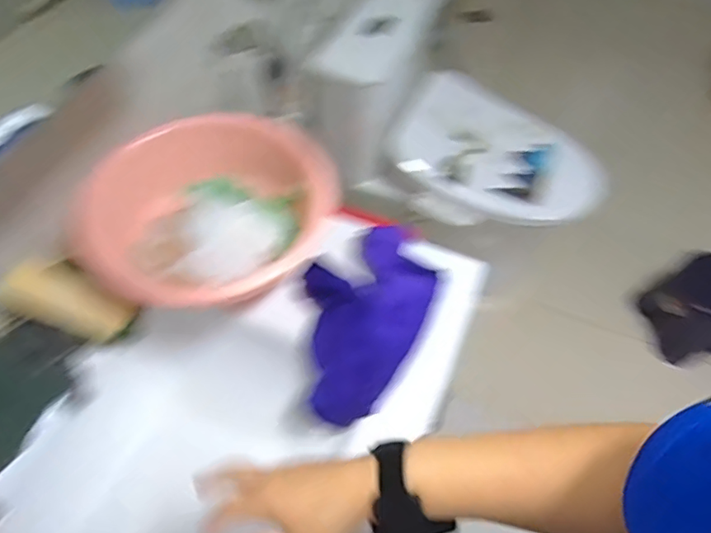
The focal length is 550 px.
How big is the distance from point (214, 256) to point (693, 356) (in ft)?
4.777

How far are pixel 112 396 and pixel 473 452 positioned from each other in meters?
0.427

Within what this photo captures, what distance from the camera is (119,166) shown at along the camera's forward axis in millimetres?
689

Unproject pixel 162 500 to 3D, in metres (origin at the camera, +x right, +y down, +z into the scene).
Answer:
(-0.222, 0.268, 0.632)

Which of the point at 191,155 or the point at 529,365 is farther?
the point at 529,365

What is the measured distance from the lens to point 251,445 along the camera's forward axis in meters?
0.685

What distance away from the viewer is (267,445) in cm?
69.1

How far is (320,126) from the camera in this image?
126.8 cm

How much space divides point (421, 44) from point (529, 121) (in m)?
0.337

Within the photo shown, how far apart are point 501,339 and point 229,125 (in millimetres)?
1111

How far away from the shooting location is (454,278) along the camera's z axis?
0.686 m

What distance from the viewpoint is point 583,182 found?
1369mm

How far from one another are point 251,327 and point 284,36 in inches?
25.43

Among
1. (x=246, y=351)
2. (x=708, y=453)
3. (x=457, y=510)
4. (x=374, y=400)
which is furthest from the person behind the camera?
(x=246, y=351)

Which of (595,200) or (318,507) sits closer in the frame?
(318,507)

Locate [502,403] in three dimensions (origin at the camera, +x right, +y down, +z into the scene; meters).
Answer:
(0.420, 0.392, 1.570)

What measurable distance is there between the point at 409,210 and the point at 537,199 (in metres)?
0.310

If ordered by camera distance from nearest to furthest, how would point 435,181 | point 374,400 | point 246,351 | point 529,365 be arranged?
point 374,400
point 246,351
point 435,181
point 529,365

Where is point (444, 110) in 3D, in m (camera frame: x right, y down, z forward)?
(0.225, -0.393, 1.382)

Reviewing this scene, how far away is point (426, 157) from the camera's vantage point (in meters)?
1.391

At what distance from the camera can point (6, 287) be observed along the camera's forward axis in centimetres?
56.6

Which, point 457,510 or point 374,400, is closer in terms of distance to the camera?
point 457,510

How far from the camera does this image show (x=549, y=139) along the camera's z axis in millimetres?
1390
